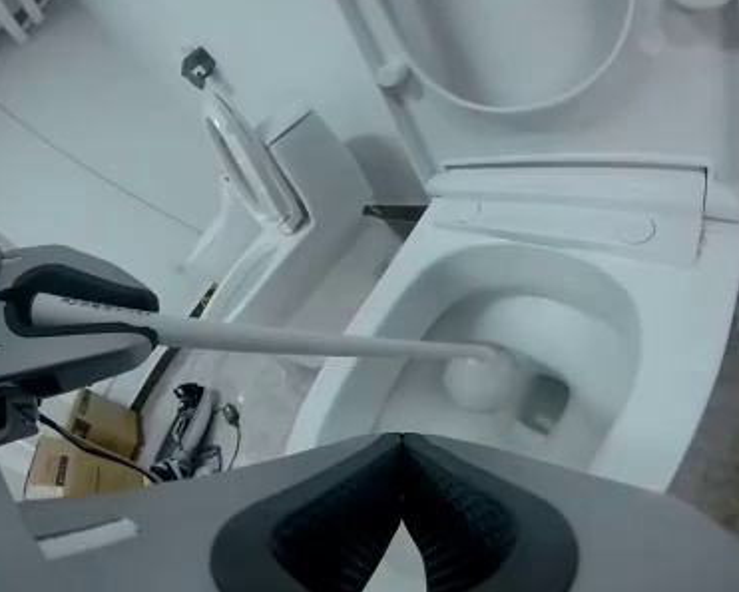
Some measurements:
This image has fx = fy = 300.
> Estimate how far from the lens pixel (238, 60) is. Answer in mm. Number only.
978
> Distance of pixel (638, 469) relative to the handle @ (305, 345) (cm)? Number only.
24.8
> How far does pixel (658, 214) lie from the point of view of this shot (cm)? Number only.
18.4
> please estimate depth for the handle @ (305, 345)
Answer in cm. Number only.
23.3
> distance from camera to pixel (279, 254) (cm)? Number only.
83.4
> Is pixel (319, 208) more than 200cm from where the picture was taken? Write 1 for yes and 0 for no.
0
